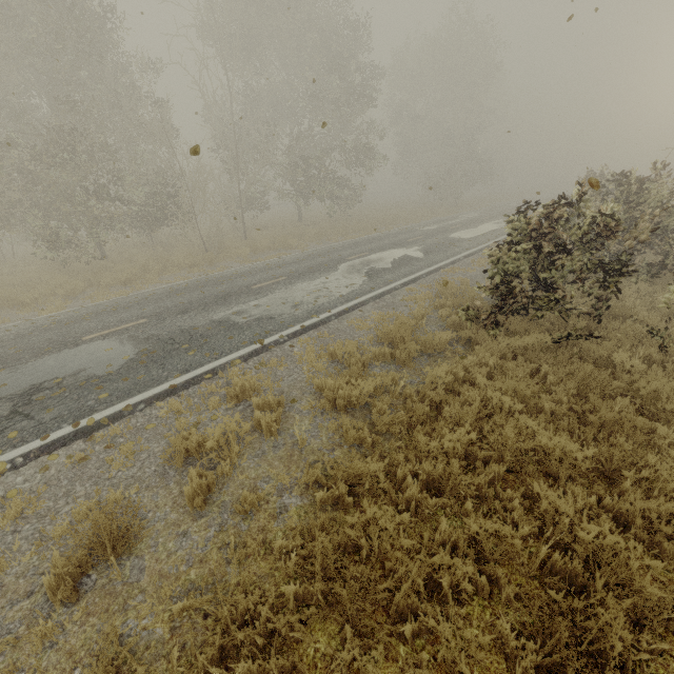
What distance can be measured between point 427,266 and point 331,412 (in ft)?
30.7

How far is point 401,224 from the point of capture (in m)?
26.1

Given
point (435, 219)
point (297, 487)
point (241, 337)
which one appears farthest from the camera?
point (435, 219)

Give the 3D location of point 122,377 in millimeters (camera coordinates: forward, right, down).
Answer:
(6570, -4178, 790)

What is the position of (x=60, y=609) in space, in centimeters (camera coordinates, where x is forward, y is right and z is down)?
(315, -259, 255)

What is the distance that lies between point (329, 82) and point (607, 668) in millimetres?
25713

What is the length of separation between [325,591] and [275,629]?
1.75ft

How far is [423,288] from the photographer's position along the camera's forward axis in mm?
11367

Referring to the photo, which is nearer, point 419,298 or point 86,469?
point 86,469

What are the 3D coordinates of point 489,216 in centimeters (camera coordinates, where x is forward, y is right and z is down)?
(2556, 1154, -915)

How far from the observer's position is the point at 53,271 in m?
15.2

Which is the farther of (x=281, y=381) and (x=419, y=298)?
(x=419, y=298)

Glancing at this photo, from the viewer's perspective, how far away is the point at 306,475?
4.39 meters

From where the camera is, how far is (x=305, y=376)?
21.8ft

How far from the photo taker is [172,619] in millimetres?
3090

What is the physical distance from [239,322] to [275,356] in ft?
6.40

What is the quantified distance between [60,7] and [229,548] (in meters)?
18.6

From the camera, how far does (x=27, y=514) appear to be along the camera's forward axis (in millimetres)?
4105

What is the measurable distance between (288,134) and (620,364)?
26.8 m

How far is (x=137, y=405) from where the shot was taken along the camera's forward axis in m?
5.86

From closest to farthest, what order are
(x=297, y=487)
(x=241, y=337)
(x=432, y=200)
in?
(x=297, y=487) → (x=241, y=337) → (x=432, y=200)

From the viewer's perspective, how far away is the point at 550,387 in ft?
19.9

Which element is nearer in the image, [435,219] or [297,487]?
[297,487]
